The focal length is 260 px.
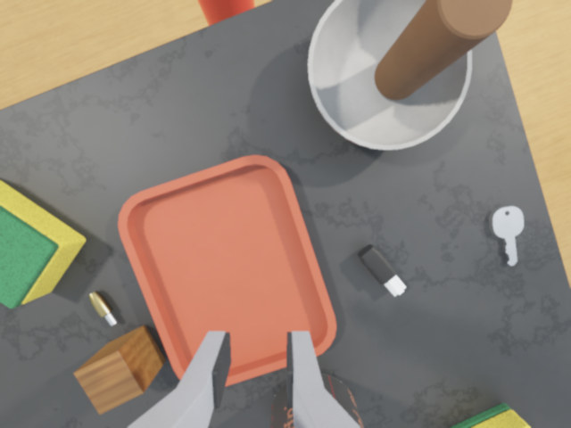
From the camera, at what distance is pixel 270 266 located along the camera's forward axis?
0.687 ft

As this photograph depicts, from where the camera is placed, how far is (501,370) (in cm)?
22.4

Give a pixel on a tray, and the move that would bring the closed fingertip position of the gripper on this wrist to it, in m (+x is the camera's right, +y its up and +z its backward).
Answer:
(227,265), offset (-0.036, 0.014, -0.102)

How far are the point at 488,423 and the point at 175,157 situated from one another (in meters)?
0.343

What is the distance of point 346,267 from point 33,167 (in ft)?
0.868

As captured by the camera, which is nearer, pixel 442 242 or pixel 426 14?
pixel 426 14

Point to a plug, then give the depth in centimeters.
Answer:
(381, 269), 20.0 centimeters

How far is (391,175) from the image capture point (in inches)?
8.16

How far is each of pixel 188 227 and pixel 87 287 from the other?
0.100 m

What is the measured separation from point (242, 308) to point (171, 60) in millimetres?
205

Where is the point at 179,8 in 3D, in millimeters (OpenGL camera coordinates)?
(-427, 831, -1032)

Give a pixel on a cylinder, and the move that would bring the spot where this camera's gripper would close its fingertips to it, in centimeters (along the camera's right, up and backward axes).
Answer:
(436,42), offset (8.6, 14.0, -1.9)

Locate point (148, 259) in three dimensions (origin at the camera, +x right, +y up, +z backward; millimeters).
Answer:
(-111, -37, -207)

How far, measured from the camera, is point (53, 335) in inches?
8.46

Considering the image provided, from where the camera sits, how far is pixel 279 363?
0.676 feet

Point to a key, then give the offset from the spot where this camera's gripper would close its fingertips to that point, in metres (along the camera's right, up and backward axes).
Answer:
[507,229], offset (0.192, 0.043, -0.102)

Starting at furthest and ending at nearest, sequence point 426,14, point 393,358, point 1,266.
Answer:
point 393,358 → point 1,266 → point 426,14

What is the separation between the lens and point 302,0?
0.638 feet

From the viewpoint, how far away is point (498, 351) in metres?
0.222

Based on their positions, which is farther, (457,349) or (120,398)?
(457,349)

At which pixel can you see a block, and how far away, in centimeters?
(120,369), 18.0 centimeters

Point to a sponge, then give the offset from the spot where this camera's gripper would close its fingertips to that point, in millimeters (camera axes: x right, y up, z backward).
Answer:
(31, 249), offset (-164, 31, -70)

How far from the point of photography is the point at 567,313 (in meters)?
0.220
